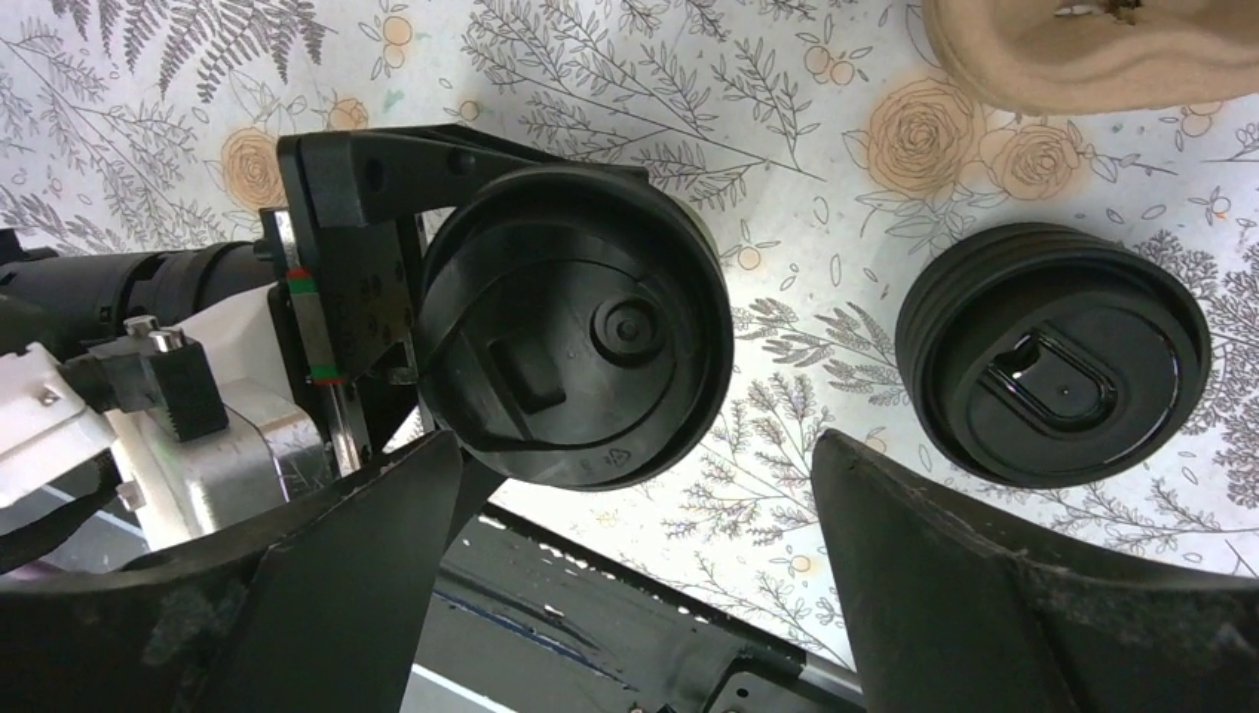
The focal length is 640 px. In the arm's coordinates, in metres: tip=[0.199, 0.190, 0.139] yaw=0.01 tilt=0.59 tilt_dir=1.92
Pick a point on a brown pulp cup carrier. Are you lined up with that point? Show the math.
Brown pulp cup carrier: at (1160, 55)
Where the gripper would land: (644, 419)
Error right in the image: about 0.122 m
Error up in the image: about 0.086 m
Image right, in the arm's axes = (cos(yaw), sin(yaw)) = (cos(0.01), sin(0.01)) = (1.000, 0.010)
Image up, in the arm's axes = (-sin(yaw), cos(yaw)) = (-0.010, 1.000)
Move = error right * image right + error up * image up = 0.122 * (1.000, 0.010) + 0.086 * (-0.010, 1.000) = (0.121, 0.087) m
Target = tip + move = (0.199, 0.190) + (0.121, 0.087) = (0.320, 0.277) m
Length of the move = sqrt(0.121^2 + 0.087^2) = 0.149 m
Lined up (within 0.02 m)? 0.149 >= 0.02, so no
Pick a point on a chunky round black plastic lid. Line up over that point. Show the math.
Chunky round black plastic lid: at (1056, 340)
Where the gripper would land: (644, 419)
Error right in the image: about 0.115 m
Error up in the image: about 0.008 m
Image right, in the arm's axes = (cos(yaw), sin(yaw)) = (cos(0.01), sin(0.01)) = (1.000, 0.010)
Image up, in the arm's axes = (-sin(yaw), cos(yaw)) = (-0.010, 1.000)
Move = error right * image right + error up * image up = 0.115 * (1.000, 0.010) + 0.008 * (-0.010, 1.000) = (0.115, 0.009) m
Target = tip + move = (0.199, 0.190) + (0.115, 0.009) = (0.314, 0.199) m
Length of the move = sqrt(0.115^2 + 0.009^2) = 0.115 m
Lined up to begin with (within 0.02 m)? 0.115 >= 0.02, so no
